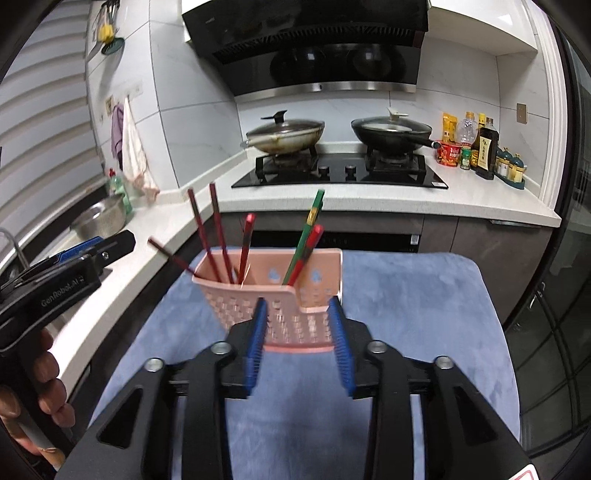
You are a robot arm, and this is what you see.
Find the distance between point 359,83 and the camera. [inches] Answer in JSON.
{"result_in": 31.3}
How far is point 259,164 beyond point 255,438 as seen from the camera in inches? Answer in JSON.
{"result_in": 25.4}
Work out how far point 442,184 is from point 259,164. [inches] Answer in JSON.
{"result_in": 26.9}
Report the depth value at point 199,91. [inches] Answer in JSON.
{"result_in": 28.6}
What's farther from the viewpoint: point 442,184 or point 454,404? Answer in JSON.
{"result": "point 442,184"}
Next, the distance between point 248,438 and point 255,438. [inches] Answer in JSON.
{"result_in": 0.3}
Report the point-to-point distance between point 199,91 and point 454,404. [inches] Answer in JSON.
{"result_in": 42.7}
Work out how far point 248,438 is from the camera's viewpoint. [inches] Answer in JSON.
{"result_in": 8.5}
